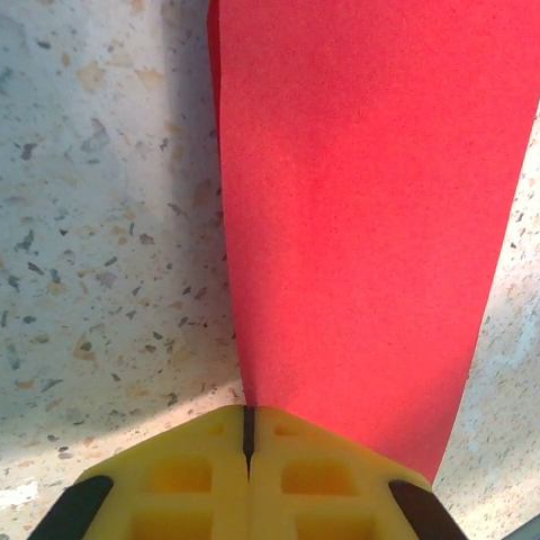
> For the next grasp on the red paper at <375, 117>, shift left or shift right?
right
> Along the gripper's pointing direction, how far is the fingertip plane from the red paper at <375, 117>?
1 in
